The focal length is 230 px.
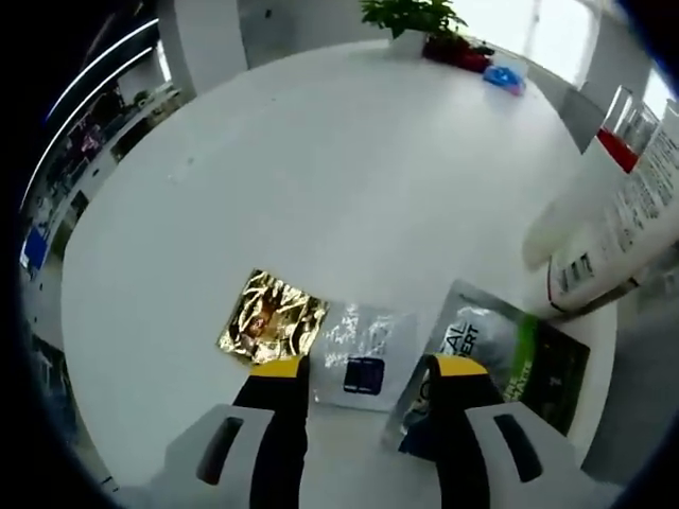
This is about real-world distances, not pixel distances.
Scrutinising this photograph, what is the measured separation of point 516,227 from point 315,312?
188 millimetres

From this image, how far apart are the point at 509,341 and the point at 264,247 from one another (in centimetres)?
19.4

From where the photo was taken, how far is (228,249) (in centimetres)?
16.4

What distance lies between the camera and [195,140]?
10.92 inches

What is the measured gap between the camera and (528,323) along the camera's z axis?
128mm

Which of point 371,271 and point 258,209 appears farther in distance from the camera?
point 258,209

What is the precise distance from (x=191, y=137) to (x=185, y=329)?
382 mm

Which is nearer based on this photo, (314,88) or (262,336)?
(262,336)

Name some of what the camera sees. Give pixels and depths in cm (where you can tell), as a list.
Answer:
- dark blue square (364, 378): 12.0 cm
- red-collared bottle (620, 148)
- green plant (408, 16)
- round white table (318, 170): 20.6 cm
- gold foil sachet (273, 318): 13.8 cm

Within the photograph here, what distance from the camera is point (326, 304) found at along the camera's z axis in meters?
0.142

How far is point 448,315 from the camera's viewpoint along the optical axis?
0.447 feet

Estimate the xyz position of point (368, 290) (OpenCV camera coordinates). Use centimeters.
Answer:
(0.5, 1.8, 14.7)

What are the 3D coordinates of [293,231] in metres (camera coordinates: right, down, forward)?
(-0.053, -0.024, 0.171)

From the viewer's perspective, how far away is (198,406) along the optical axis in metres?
0.104

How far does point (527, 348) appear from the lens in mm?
119

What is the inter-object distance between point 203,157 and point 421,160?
0.298 metres

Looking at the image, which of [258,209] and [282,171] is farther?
[282,171]

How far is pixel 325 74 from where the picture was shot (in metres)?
0.403
